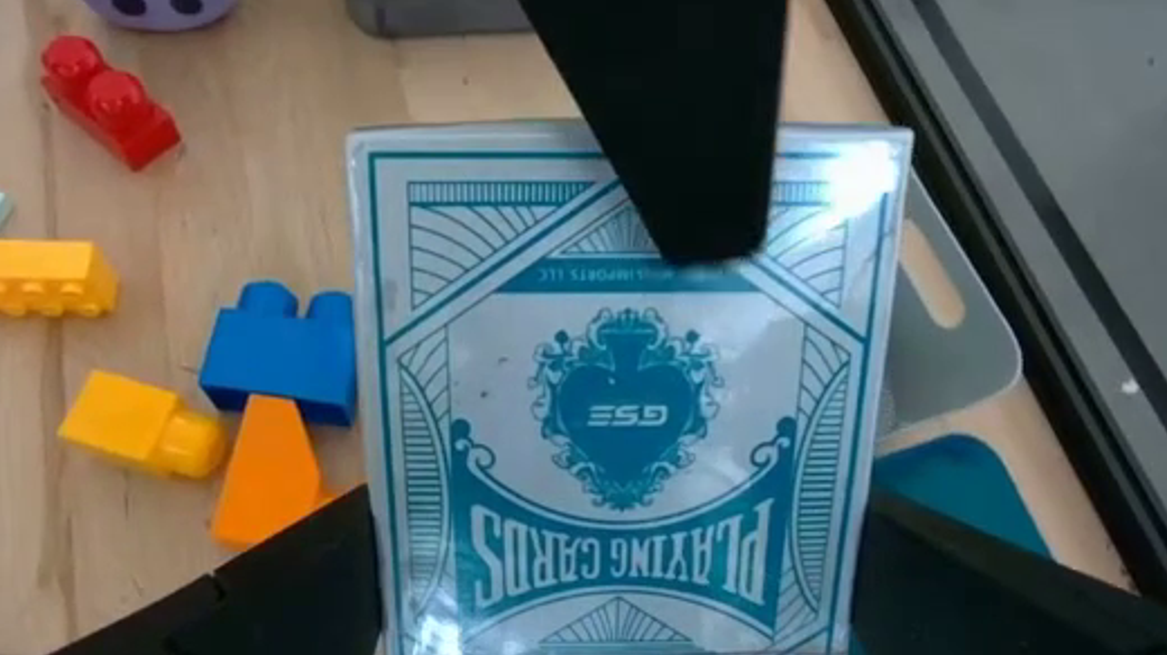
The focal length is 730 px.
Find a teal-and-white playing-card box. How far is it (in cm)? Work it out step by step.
Pixel: (620, 402)
Endpoints: (367, 453), (872, 444)
Apparent size = √((872 - 367)² + (453 - 444)²) = 505 px
True size ≈ 6.2 cm
Distance from the camera = focal length · true size / apparent size = 730 · 6.2 / 505 = 9.0 cm
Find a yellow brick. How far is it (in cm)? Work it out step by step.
Pixel: (7, 277)
Endpoints: (23, 241), (23, 315)
Apparent size = 315 - 241 = 74 px
True size ≈ 3.5 cm
Distance from the camera = focal length · true size / apparent size = 730 · 3.5 / 74 = 34.5 cm
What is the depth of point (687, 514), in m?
0.092
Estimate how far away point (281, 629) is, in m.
0.069
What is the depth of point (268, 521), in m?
0.291
